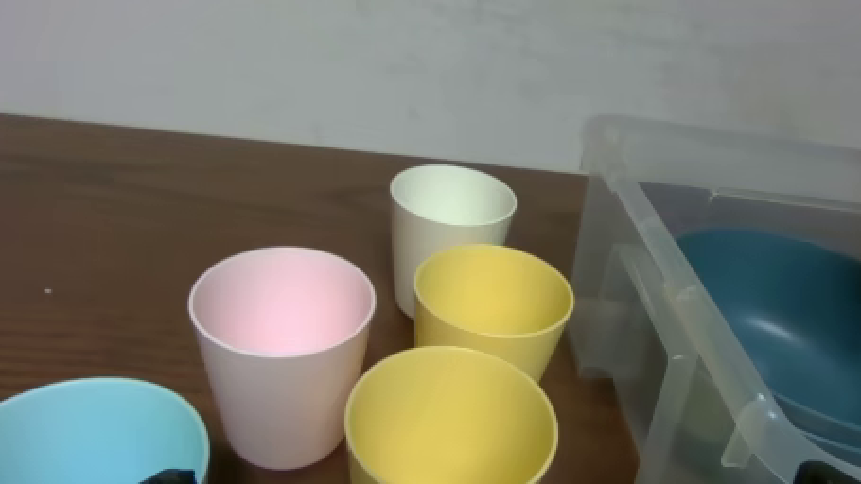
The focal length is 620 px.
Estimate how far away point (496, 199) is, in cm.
37.8
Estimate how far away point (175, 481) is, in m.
0.089
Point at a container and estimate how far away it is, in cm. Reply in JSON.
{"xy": [685, 182], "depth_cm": 38.5}
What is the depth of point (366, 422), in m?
0.235
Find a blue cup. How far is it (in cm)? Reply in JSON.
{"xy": [74, 439], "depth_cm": 20.8}
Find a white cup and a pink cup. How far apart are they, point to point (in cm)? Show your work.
White cup: pixel (453, 203), depth ≈ 39.0 cm
Pink cup: pixel (281, 305), depth ≈ 29.5 cm
Gap across the image ≈ 9.9 cm
Depth gap = 39.0 − 29.5 = 9.5 cm
Total distance = √(gap across the image² + depth gap²) = √(9.9² + 9.5²) = 13.7 cm
